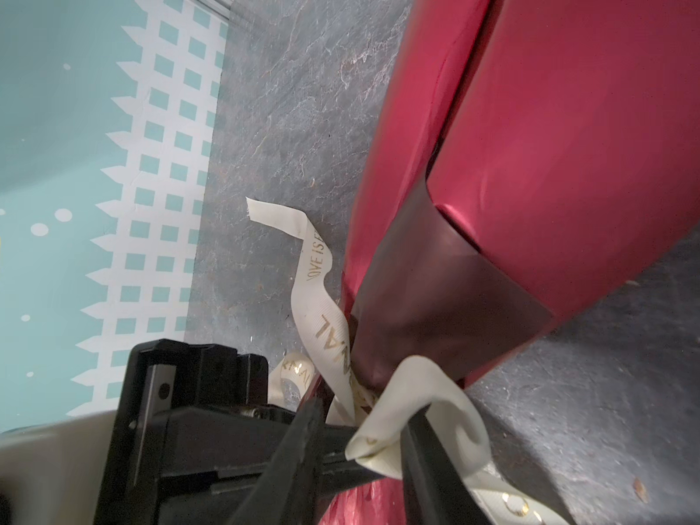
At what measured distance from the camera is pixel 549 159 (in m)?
0.074

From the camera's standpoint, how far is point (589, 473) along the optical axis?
0.113m

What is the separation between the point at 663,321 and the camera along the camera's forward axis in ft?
0.328

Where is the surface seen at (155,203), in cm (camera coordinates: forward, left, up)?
(60.4, 38.7, 11.2)

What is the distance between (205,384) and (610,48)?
19.0 centimetres

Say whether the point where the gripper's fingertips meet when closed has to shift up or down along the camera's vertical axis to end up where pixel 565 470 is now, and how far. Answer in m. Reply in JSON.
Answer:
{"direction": "down", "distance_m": 0.032}

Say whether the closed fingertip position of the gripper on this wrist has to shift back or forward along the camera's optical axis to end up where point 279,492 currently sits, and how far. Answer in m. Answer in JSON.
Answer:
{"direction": "back", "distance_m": 0.034}

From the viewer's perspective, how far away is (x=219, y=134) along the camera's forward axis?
0.536 metres

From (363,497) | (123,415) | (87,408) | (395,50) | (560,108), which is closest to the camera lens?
(560,108)

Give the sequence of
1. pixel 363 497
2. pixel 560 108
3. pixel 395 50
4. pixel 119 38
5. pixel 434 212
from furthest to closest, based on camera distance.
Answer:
1. pixel 119 38
2. pixel 395 50
3. pixel 363 497
4. pixel 434 212
5. pixel 560 108

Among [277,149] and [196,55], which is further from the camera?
[196,55]

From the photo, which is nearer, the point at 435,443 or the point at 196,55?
the point at 435,443

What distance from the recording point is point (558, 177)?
0.242ft

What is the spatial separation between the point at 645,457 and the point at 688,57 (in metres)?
0.118

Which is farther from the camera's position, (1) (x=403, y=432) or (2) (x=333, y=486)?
(2) (x=333, y=486)

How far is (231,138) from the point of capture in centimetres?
48.0

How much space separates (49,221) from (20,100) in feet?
0.583

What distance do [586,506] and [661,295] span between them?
8.0 centimetres

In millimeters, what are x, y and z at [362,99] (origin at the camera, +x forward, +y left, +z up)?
(235, -10, 124)

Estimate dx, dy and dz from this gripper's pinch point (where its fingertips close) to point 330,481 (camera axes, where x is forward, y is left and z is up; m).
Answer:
(0.009, 0.009, -0.024)

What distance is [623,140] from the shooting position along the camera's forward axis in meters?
0.067

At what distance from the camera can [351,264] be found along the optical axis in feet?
0.497

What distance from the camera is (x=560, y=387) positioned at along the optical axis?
0.400 feet

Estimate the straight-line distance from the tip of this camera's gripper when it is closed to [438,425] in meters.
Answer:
0.025

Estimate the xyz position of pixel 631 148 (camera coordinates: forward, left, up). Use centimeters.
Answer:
(6.6, -6.7, 2.6)

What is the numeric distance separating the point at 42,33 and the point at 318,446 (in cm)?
72.8

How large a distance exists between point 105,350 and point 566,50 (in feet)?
2.511
